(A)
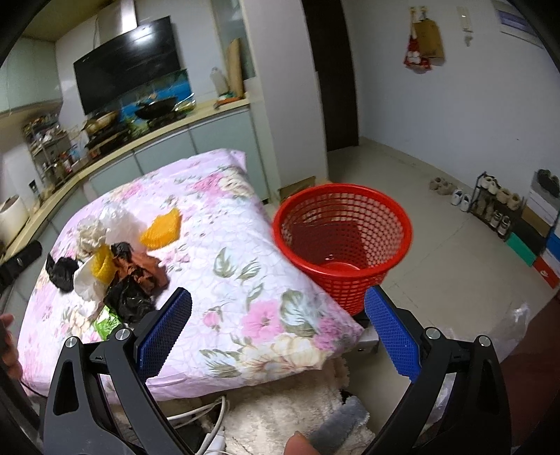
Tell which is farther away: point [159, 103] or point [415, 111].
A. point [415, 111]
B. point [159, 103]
A
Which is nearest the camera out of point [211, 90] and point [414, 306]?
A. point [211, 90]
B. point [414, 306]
B
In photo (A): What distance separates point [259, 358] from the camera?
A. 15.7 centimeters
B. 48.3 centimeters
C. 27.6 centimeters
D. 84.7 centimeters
A
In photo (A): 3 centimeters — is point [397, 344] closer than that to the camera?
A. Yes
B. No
B
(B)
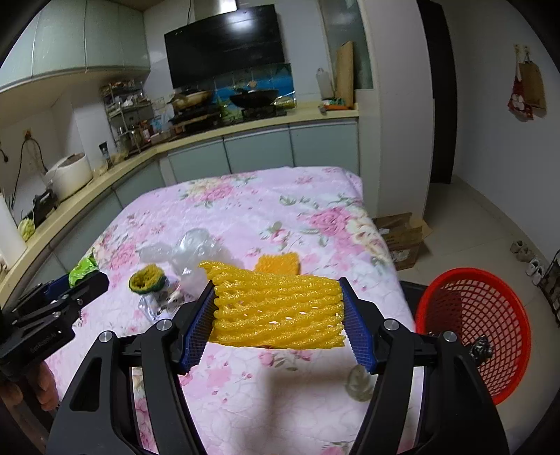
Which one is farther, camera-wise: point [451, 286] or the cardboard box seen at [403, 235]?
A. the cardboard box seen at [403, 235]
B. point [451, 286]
A
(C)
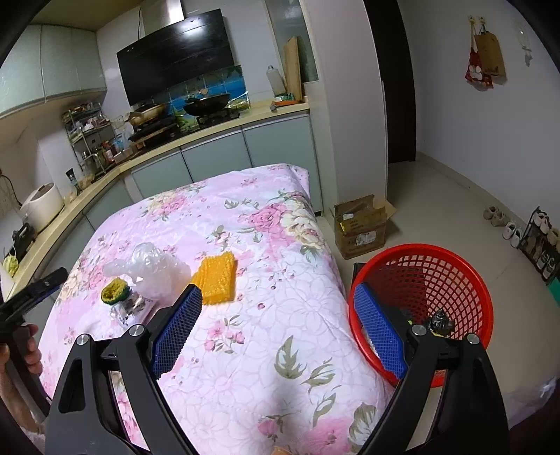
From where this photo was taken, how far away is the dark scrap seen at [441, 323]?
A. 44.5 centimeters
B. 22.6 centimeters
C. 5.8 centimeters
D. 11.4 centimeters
B
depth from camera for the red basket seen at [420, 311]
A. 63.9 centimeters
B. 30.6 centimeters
B
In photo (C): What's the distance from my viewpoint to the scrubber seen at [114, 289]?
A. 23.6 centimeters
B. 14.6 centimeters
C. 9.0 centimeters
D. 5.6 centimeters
A
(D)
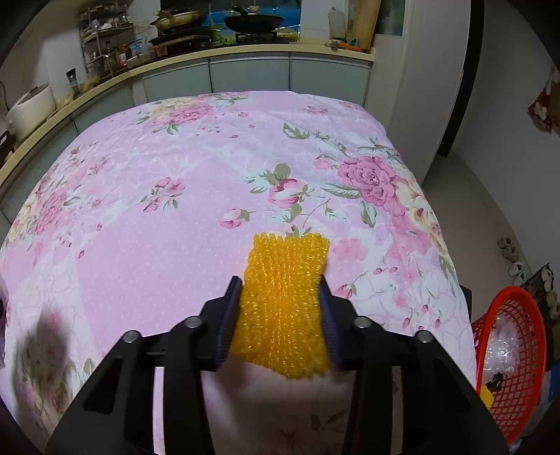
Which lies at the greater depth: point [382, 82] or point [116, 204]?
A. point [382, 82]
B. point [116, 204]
A
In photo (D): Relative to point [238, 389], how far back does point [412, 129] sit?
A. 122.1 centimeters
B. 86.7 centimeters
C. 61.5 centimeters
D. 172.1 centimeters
C
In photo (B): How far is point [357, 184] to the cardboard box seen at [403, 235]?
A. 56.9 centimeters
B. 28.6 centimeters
A
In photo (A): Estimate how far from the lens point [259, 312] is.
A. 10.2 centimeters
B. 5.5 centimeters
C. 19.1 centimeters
C
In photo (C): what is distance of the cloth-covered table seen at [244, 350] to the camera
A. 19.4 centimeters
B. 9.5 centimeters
A
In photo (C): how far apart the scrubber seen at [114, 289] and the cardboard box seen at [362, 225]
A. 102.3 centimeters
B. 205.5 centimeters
A
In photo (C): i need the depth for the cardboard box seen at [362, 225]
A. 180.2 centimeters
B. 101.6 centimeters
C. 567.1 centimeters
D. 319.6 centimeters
B
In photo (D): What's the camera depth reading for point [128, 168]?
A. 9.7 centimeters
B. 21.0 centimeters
B
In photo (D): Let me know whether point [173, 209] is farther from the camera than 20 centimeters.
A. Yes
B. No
B
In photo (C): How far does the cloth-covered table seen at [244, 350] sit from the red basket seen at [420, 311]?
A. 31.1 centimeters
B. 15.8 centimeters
A
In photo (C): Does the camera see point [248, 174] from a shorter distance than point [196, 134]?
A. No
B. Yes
B
